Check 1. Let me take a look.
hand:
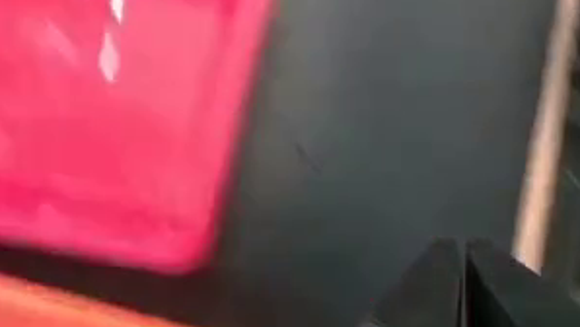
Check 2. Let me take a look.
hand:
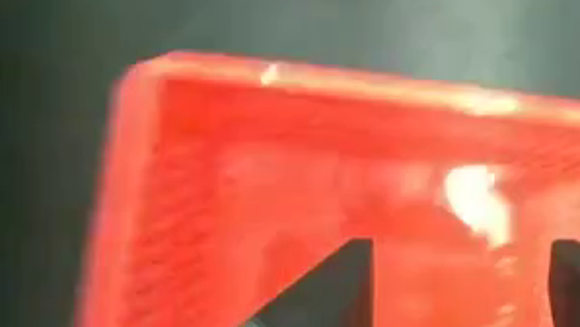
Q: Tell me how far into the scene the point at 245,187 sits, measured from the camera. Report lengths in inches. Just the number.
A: 9.3
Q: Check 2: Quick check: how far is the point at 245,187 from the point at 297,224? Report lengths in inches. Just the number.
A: 0.9
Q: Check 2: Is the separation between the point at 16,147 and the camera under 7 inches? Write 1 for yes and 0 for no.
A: 0
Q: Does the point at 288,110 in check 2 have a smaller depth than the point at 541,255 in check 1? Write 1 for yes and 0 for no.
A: 1
